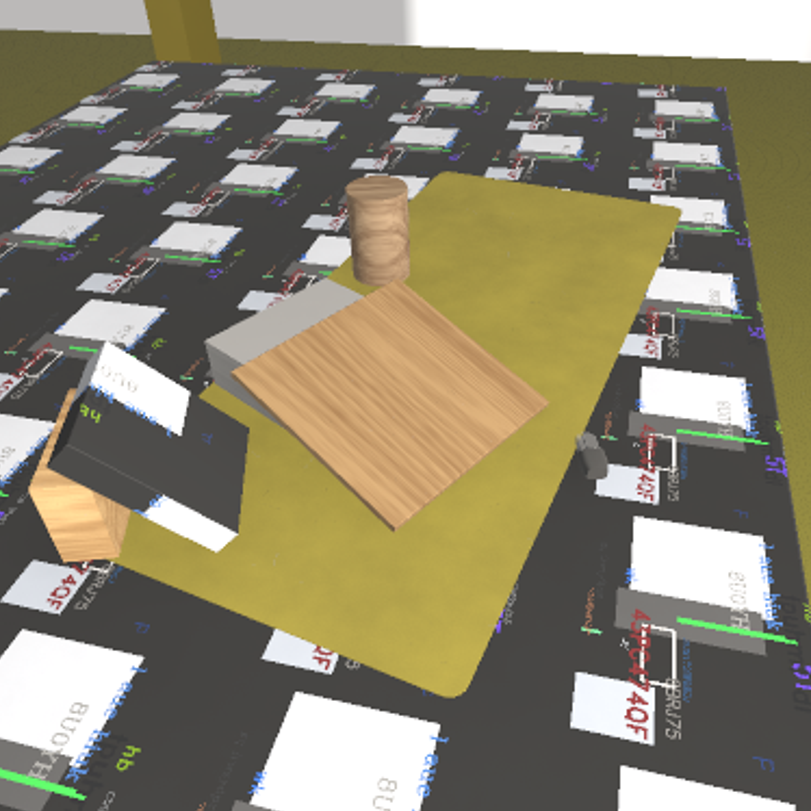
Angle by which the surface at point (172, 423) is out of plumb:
44 deg
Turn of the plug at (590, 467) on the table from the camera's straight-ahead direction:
2 deg
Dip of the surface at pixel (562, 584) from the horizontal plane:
0 deg
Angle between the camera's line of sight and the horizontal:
39 deg
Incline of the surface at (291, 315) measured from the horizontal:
0 deg
